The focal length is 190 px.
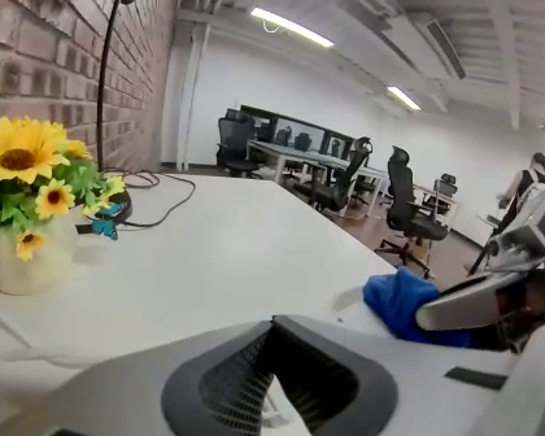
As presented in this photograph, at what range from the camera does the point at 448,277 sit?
1837 mm

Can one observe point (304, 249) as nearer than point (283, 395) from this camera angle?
No

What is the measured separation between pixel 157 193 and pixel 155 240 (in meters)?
0.194

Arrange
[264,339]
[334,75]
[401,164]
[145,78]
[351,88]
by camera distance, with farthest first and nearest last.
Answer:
[351,88]
[334,75]
[401,164]
[145,78]
[264,339]

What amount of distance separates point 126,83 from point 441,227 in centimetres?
266.1

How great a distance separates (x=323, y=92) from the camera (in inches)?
148.87

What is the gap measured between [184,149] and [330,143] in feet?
10.124

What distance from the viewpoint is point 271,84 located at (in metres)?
3.331

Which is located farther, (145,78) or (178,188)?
(145,78)

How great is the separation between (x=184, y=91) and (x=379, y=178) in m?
3.683

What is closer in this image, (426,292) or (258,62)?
(426,292)

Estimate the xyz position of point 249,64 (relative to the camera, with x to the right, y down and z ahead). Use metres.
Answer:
(-0.401, -2.772, 2.995)

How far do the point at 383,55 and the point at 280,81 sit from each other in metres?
1.924

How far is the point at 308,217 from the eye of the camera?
1.541ft

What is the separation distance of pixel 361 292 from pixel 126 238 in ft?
1.129

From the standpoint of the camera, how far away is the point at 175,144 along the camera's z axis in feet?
10.198

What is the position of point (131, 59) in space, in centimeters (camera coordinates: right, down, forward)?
(-63.4, -72.6, 62.7)

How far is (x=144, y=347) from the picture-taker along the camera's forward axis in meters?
0.126

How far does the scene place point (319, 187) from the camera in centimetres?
212.5

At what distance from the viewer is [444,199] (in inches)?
103.56

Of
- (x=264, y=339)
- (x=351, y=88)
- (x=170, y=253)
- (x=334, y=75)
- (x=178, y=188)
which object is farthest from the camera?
(x=351, y=88)

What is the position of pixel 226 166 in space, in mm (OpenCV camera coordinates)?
(-604, -680, 2506)

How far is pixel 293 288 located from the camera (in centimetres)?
23.6
